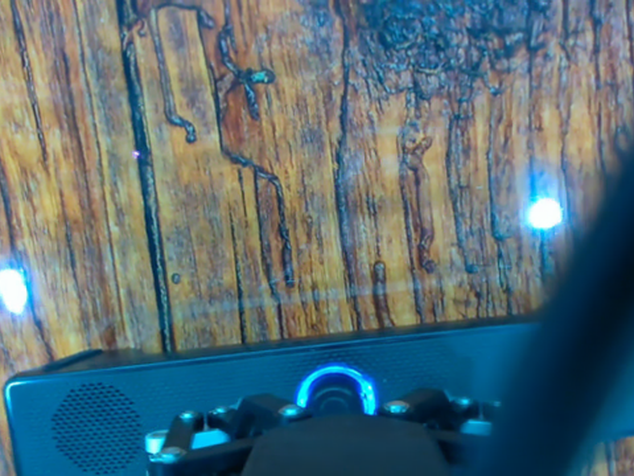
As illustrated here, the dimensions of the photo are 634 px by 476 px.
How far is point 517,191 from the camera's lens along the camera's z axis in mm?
311

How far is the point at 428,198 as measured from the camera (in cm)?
31.6

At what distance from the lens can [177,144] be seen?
0.32 metres

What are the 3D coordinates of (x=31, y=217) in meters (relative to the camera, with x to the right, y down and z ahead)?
(-0.156, -0.011, 0.336)

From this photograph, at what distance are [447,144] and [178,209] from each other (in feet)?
0.48

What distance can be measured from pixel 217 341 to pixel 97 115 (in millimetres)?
137

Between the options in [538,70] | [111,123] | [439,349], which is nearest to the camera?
[439,349]

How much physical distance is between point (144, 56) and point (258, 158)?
7.7 centimetres

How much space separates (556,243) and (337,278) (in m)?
0.12

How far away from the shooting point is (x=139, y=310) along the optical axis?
0.34 metres

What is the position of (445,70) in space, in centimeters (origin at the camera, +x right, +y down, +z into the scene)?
(6.6, -8.6, 30.5)

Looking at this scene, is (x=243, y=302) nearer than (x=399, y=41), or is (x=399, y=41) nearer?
(x=399, y=41)

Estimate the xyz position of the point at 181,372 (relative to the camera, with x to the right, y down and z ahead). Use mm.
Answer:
(-63, 63, 283)

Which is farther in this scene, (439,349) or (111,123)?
(111,123)

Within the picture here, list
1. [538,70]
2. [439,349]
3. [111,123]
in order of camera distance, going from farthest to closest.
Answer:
[111,123], [538,70], [439,349]

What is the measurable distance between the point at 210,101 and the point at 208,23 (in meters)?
0.04

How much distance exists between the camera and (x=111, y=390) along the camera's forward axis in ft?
0.94

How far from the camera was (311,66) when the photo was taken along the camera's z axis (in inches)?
12.21

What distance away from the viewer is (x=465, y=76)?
0.999ft

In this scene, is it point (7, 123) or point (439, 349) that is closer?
point (439, 349)

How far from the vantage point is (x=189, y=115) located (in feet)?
1.05

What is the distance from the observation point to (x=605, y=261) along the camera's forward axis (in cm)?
31.3
